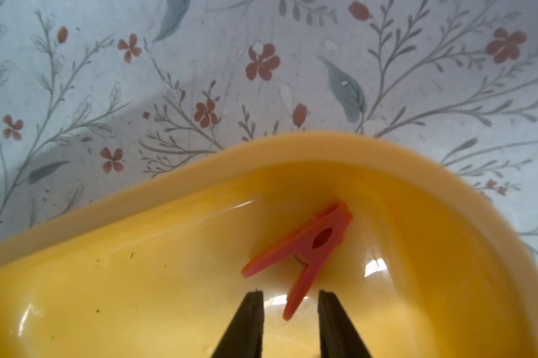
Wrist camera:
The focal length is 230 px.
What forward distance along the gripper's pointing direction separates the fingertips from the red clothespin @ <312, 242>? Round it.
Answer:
2 cm forward.
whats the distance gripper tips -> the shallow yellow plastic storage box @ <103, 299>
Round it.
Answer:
11 cm in a straight line.
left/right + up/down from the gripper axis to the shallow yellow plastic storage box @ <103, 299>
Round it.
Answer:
It's 11 cm left and 3 cm down.
